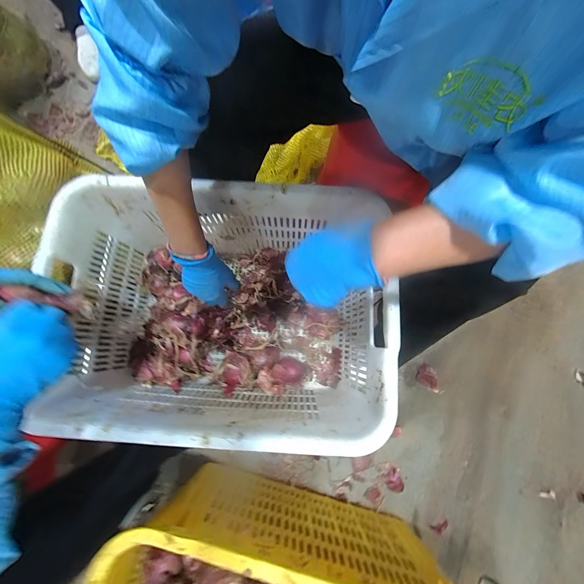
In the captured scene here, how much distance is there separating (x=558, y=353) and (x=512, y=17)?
2.810 ft

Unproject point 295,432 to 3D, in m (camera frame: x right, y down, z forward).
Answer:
(0.005, 0.219, 0.394)

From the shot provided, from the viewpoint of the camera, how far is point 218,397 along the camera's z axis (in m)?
0.566

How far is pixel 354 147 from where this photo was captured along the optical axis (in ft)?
1.654

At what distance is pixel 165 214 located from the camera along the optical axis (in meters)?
0.341

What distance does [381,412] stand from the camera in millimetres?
386

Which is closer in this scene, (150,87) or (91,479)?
(150,87)

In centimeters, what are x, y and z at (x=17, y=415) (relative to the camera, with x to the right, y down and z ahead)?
(-27.4, 12.3, 25.3)

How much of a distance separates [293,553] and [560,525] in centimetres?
69.7

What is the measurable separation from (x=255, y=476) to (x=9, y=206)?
2.432 feet

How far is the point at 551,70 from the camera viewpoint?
166 mm

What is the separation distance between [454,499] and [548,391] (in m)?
0.379

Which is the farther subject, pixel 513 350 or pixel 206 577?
pixel 513 350

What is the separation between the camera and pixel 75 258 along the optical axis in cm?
48.4

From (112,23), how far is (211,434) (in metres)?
0.458

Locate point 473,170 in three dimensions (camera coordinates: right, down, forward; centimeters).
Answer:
(15.4, -10.3, 21.5)

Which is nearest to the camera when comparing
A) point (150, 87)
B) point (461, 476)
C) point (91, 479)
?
point (150, 87)

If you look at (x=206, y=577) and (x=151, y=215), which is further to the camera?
(x=151, y=215)

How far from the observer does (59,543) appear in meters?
0.302

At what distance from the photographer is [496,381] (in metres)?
0.672

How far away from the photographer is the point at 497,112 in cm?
20.2

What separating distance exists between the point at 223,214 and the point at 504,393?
0.835 meters

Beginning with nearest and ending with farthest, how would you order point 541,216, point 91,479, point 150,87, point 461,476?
point 541,216 < point 150,87 < point 91,479 < point 461,476
